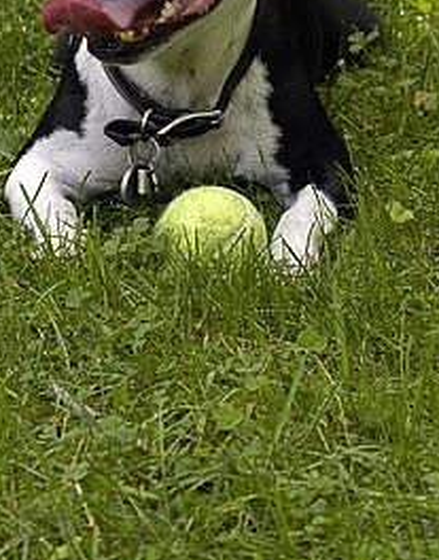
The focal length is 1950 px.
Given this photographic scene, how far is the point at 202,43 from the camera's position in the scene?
13.2 feet

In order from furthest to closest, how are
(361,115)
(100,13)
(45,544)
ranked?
1. (361,115)
2. (100,13)
3. (45,544)

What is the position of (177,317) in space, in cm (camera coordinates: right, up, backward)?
(-8, -7, -351)

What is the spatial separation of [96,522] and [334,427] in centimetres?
48

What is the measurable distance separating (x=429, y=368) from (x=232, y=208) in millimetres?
638

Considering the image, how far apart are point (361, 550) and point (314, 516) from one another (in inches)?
5.7

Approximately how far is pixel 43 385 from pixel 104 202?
0.91 meters

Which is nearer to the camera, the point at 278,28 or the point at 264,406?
the point at 264,406

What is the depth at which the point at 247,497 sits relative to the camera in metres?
2.99

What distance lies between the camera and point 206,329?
3.54 meters

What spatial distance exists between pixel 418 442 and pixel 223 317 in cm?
53

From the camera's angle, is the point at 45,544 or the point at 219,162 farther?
the point at 219,162

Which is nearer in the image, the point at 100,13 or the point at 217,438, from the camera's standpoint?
the point at 217,438

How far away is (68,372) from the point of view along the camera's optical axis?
133 inches

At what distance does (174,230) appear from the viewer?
376 cm

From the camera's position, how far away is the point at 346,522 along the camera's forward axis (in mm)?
2920

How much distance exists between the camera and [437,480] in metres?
3.04

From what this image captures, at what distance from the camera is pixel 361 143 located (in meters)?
4.53

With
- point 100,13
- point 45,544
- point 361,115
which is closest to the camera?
point 45,544

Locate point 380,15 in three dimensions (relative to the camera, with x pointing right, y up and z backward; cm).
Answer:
(43, 71, -520)

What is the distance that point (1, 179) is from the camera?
4.25 meters

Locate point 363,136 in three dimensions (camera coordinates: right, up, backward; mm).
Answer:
(338, 335, -4567)

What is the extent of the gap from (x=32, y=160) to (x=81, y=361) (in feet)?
2.67
